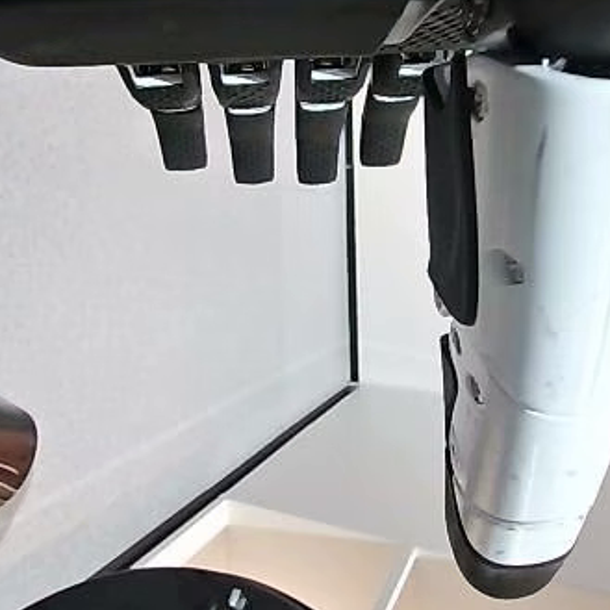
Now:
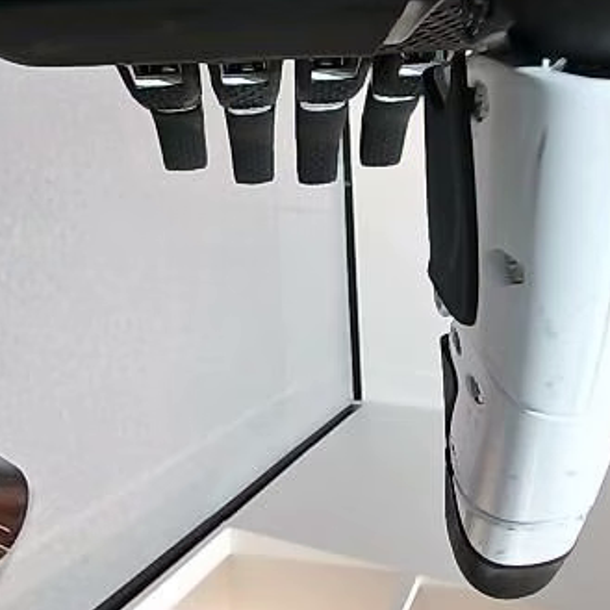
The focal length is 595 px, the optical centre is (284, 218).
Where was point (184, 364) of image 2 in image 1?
[185, 337]
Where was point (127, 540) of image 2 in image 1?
[125, 509]
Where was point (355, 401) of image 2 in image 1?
[352, 382]
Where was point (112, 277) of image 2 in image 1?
[115, 246]
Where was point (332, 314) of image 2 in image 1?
[332, 294]
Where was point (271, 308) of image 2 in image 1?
[272, 286]
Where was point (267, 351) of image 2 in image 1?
[267, 328]
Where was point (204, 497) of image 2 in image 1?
[203, 470]
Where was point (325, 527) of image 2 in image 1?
[323, 501]
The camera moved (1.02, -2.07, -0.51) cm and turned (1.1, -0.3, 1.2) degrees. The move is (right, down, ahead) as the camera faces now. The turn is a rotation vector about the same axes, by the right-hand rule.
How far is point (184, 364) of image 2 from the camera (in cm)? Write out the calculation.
Same point in image 1: (185, 337)
Lens distortion: small
Corrected for the turn = (185, 337) rotated by (-1.1, 0.3, -1.2) degrees = (190, 351)
Parallax in y = 351 − 364 = -13 px
Pixels from centre = 351 − 218 = 133 px
Depth = (focal length × move down − pixels from centre × move ahead) ÷ parallax = (595 × (-2.07) − 133 × (-0.51)) ÷ (-13) = (-1231.65 − (-67.83)) ÷ (-13) = -1163.82 ÷ (-13) = 89.5 cm
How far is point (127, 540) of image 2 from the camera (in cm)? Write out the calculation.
Same point in image 1: (125, 509)
Lens distortion: small
Corrected for the turn = (125, 509) rotated by (-1.1, 0.3, -1.2) degrees = (133, 526)
Parallax in y = 526 − 540 = -14 px
Pixels from centre = 526 − 218 = 308 px
Depth = (focal length × move down − pixels from centre × move ahead) ÷ parallax = (595 × (-2.07) − 308 × (-0.51)) ÷ (-14) = (-1231.65 − (-157.08)) ÷ (-14) = -1074.57 ÷ (-14) = 76.8 cm
